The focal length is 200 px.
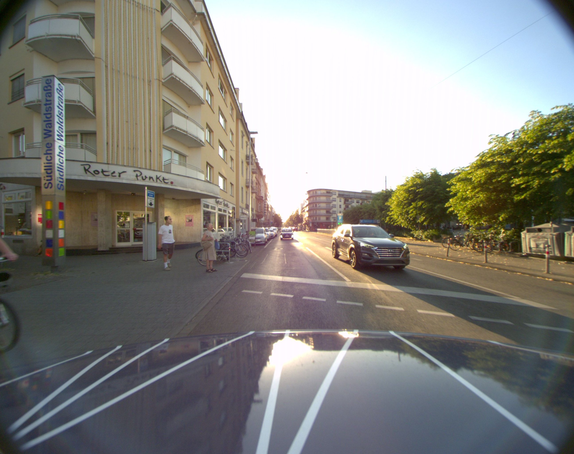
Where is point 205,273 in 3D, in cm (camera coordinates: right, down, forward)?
(-274, 145, 667)

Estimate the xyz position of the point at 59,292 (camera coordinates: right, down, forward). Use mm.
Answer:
(-5677, 1562, 5009)

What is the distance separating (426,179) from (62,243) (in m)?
27.6

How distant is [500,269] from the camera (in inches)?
318

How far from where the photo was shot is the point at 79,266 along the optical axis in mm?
8029

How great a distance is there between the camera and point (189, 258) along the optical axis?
1022 cm

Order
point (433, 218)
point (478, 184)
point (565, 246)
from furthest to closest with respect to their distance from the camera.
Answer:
point (433, 218) > point (478, 184) > point (565, 246)

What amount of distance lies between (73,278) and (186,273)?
10.4ft

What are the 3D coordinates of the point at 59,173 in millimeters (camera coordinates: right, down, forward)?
(-7475, -1809, 6585)

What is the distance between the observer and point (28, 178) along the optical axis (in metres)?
8.41

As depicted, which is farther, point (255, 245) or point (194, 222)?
point (255, 245)

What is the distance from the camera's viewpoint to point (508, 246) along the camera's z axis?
11458 mm

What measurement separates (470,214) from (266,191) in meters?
68.0

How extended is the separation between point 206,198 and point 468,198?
60.7 ft

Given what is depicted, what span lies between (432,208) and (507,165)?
28.3ft

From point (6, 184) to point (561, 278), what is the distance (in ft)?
74.6

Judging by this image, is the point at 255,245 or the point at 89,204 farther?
the point at 255,245

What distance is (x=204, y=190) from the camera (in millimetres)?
12836

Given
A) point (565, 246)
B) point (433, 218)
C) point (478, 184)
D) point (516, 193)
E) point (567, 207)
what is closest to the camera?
point (565, 246)

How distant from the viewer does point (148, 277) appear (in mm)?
6507

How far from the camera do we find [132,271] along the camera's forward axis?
733 cm

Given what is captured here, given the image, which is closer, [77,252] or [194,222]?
[77,252]

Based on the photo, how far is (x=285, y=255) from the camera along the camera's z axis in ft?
38.5
